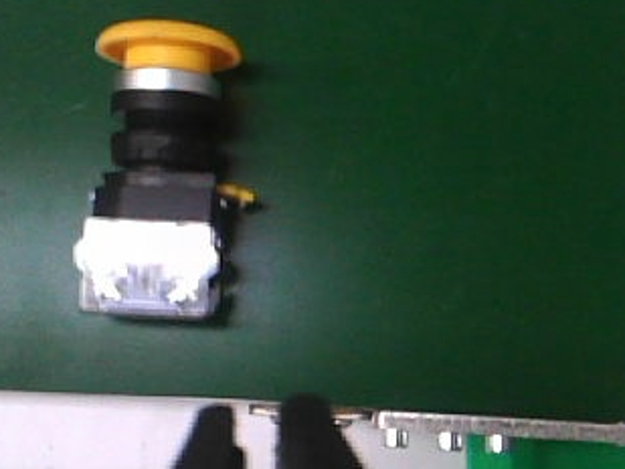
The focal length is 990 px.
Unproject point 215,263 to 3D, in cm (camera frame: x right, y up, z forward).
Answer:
(-2.5, -0.8, 25.7)

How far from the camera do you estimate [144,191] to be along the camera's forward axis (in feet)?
0.844

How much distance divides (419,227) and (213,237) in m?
0.058

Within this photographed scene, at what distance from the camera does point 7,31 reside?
283 mm

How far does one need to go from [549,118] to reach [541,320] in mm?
56

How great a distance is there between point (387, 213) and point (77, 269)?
0.087 metres

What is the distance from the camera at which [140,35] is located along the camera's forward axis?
0.844 ft

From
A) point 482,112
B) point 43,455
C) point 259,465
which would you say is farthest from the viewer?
point 43,455

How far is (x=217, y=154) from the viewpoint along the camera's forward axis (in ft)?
0.910

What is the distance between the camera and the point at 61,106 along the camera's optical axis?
28.0cm

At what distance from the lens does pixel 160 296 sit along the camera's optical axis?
0.256 m

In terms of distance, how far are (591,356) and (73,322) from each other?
139mm

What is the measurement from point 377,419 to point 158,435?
96 millimetres

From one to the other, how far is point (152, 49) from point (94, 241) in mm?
53

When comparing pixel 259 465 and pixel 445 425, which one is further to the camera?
pixel 445 425

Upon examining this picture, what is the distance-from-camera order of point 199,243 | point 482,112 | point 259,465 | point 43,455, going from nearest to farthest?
point 259,465 < point 199,243 < point 482,112 < point 43,455

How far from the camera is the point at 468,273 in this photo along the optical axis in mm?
273

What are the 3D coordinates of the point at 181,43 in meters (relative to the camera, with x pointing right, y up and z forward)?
(-0.035, 0.050, 0.259)

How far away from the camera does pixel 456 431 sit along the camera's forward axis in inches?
10.47

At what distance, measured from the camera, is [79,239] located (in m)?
0.273

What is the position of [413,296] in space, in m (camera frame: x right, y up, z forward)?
(0.027, -0.017, 0.271)

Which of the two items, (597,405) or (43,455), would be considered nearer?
(597,405)

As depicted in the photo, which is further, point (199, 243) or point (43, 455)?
point (43, 455)
